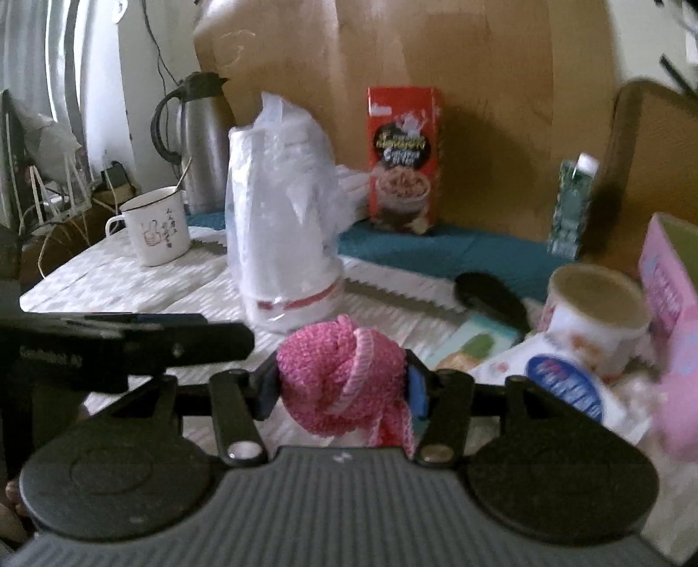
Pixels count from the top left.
**Question:** Which is the more faraway one, the spot at 603,315 or the spot at 408,33?
**Answer:** The spot at 408,33

**Question:** Does the gap between the lens and the spot at 495,97 exceed 80 cm? Return a boolean.
**Answer:** False

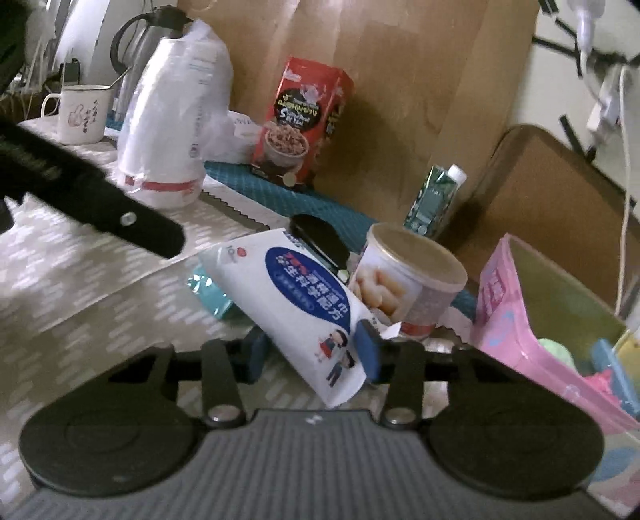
**Question:** Which is the more faraway one, the spot at 354,308 or the spot at 400,238?
**Answer:** The spot at 400,238

**Question:** Does the gap between the lens and the spot at 289,394 exceed 6 cm? Return a boolean.
**Answer:** True

